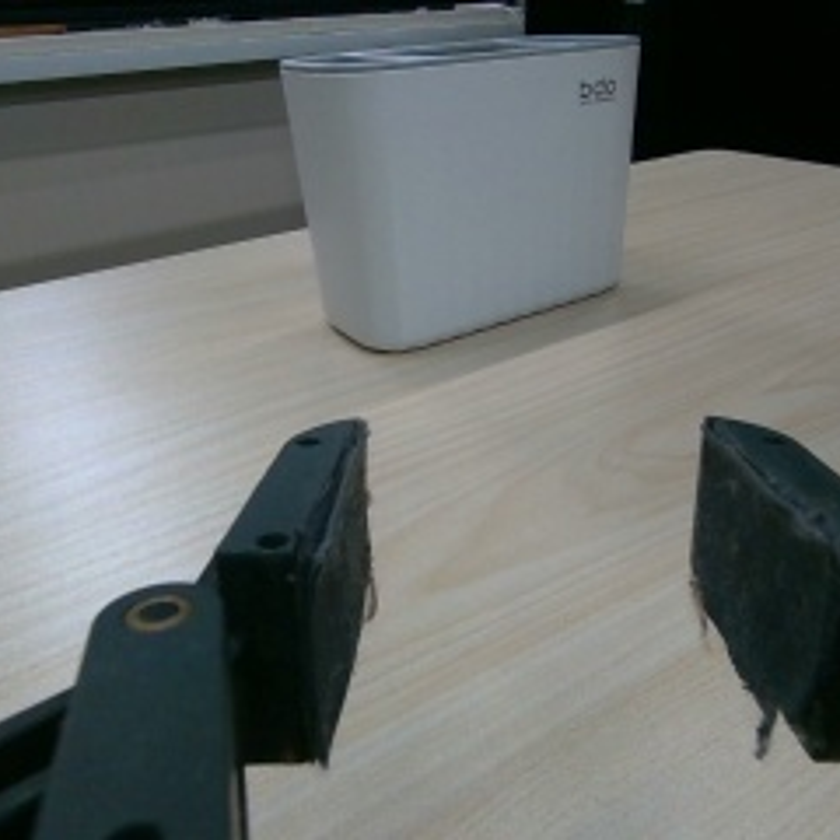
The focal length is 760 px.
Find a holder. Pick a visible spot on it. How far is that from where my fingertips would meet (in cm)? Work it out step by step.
Where the fingertips would meet: at (537, 470), depth ~ 11.4 cm
Holder: at (467, 180), depth ~ 29.6 cm
Forward = object depth - fingertip depth = 29.6 - 11.4 = 18.2 cm
Right of the fingertips ~ -1.2 cm
Down from the fingertips ~ -10.1 cm
Total distance = sqrt(forward**2 + right**2 + down**2) = sqrt(18.2**2 + (-1.2)**2 + (-10.1)**2) = 20.8 cm
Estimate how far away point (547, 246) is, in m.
0.335
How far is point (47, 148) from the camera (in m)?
1.388
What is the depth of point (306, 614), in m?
0.073
